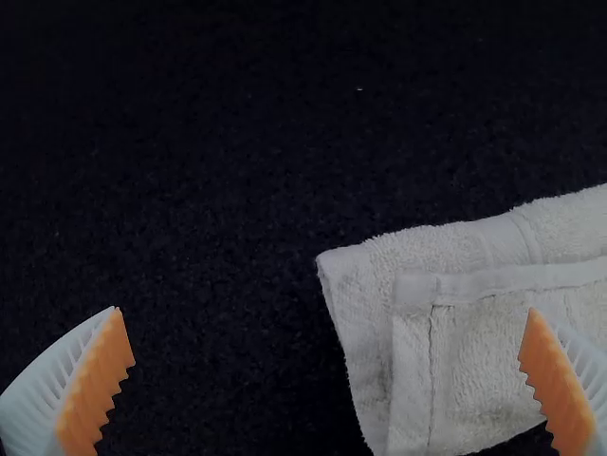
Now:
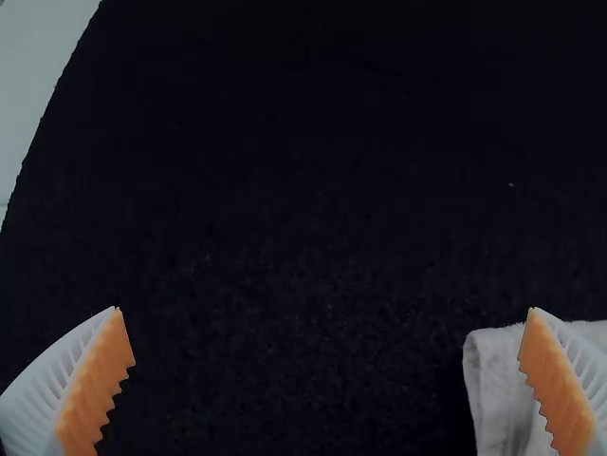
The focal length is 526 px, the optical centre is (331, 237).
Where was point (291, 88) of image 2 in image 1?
[126, 50]
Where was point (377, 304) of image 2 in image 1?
[223, 245]
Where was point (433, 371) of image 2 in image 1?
[294, 306]
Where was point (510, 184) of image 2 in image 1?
[358, 91]
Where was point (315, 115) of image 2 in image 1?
[148, 70]
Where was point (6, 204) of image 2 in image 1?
out of view
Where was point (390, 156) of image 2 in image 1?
[223, 90]
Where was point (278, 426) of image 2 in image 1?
[146, 393]
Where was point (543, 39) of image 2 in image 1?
out of view
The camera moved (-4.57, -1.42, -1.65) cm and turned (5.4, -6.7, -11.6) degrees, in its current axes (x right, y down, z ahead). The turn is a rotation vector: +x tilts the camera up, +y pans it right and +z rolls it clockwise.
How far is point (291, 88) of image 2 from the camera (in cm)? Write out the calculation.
In image 1: (126, 50)
Lens distortion: too large to triangulate
Depth by eye ≈ 32.8 cm
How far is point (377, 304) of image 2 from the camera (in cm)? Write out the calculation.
In image 1: (223, 245)
Lens distortion: small
Without the rotation = (223, 245) rotated by (-5.4, 6.7, 11.6) degrees = (281, 278)
Parallax in x = 281 - 377 = -96 px
Pixels from centre = 281 - 331 = -50 px
Depth = (focal length * move right - pixels from centre * move ahead) / parallax = (526 * (-4.57) - (-50) * (-1.65)) / (-96) = (-2403.82 - 82.5) / (-96) = -2486.32 / (-96) = 25.9 cm
